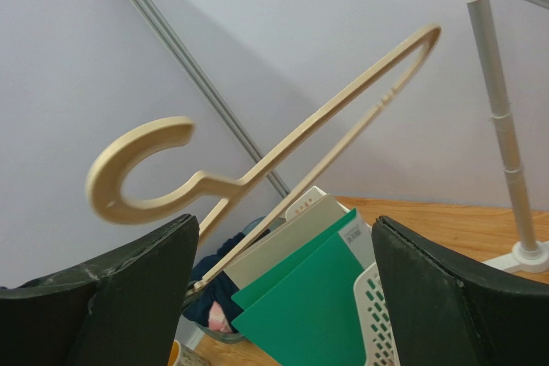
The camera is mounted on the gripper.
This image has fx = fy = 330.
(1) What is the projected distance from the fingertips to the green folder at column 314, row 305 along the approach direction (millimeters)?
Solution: 93 millimeters
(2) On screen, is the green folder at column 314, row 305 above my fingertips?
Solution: no
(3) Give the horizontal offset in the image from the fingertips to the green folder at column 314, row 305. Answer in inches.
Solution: 1.9 inches to the right
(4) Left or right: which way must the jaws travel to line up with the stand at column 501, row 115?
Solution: right
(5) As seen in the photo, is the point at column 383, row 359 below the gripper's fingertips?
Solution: yes
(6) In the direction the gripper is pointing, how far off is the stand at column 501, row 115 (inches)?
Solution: 9.9 inches
